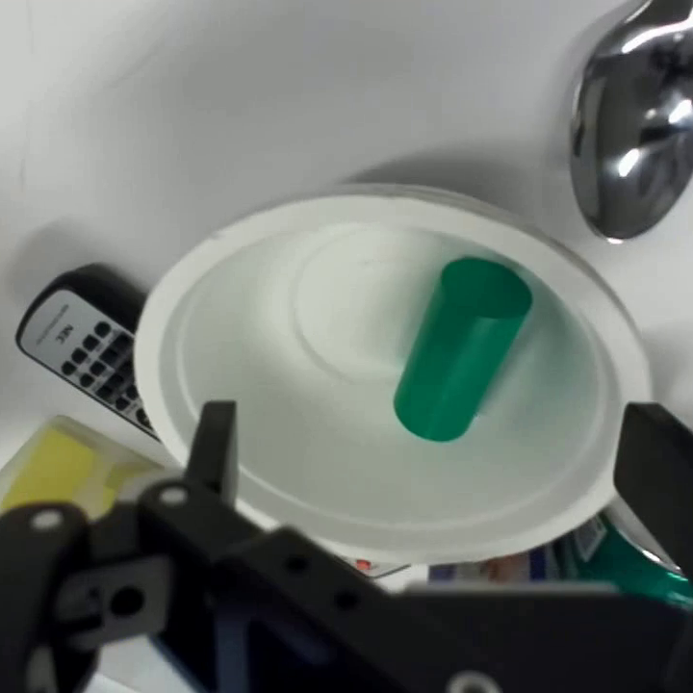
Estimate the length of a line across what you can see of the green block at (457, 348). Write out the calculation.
Physical size ~ 3.0 cm
Edges: (417, 333), (502, 366)
Size in pixels = sqrt((502 - 417)**2 + (366 - 333)**2) = 91 px
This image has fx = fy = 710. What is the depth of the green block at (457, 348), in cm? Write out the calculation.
Depth = focal length * physical size / size in pixels = 710 * 3.0 / 91 = 23.4 cm
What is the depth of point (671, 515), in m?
0.137
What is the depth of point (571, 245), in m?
0.231
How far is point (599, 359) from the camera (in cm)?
19.8
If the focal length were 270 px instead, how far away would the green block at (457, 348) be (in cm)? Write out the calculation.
Depth = focal length * physical size / size in pixels = 270 * 3.0 / 91 = 8.9 cm
